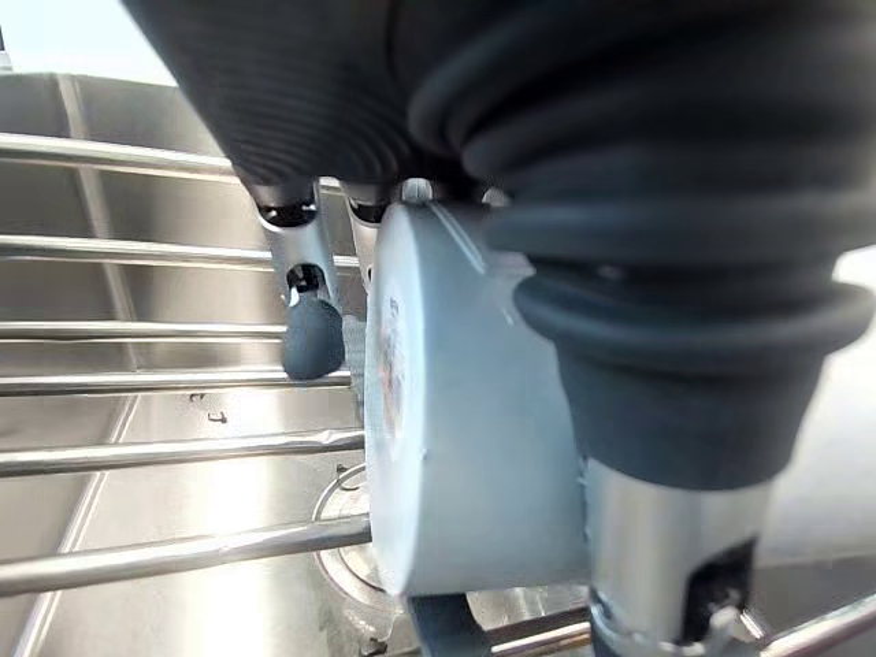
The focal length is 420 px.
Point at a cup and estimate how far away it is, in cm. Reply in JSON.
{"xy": [466, 437], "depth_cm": 7.4}
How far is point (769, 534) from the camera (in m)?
0.08
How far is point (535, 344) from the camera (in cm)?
7.3
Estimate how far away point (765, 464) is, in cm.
5.9
